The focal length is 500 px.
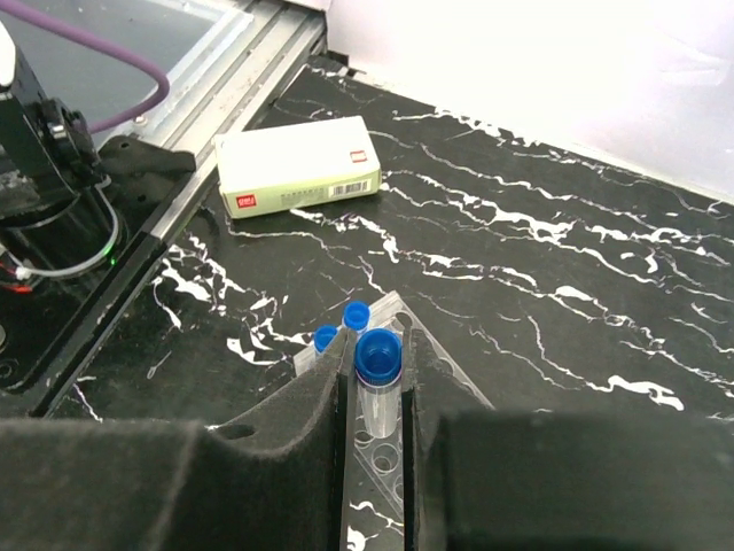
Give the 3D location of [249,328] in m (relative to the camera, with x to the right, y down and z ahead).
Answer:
(-0.076, 0.035, 0.332)

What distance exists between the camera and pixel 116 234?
1.130 feet

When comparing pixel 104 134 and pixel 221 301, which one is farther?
pixel 104 134

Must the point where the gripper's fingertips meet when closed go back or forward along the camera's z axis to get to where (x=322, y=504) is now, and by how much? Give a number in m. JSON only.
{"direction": "back", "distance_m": 0.077}

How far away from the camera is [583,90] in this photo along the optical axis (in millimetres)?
445

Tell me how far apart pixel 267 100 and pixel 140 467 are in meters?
0.45

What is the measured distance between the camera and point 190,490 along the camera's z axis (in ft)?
0.12

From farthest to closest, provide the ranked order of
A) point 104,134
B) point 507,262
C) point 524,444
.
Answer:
point 104,134, point 507,262, point 524,444

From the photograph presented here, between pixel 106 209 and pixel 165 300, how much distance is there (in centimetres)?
6.9

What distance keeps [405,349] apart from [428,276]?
0.794ft

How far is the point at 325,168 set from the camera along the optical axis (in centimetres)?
36.1

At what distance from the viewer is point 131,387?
309 mm

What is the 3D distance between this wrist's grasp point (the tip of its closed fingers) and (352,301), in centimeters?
19.5

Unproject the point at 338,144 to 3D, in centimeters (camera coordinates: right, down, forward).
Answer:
(-2.0, -9.7, 37.3)

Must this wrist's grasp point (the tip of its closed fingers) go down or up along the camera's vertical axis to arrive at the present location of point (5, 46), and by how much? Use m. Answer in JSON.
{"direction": "up", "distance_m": 0.118}

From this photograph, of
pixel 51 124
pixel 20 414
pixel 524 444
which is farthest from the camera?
pixel 20 414

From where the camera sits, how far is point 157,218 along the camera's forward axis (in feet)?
1.23

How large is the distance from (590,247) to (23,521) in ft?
1.32

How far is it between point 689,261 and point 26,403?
0.47 meters

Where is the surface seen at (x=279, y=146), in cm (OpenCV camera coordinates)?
(-6.3, -9.4, 36.9)

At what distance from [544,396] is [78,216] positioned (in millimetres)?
307

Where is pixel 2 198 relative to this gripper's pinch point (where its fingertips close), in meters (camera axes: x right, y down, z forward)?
(-0.175, -0.056, 0.098)

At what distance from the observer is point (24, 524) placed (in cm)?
3.1

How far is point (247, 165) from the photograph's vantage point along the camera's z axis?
359mm

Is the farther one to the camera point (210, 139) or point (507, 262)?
point (210, 139)

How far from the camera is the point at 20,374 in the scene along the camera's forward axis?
0.30 m
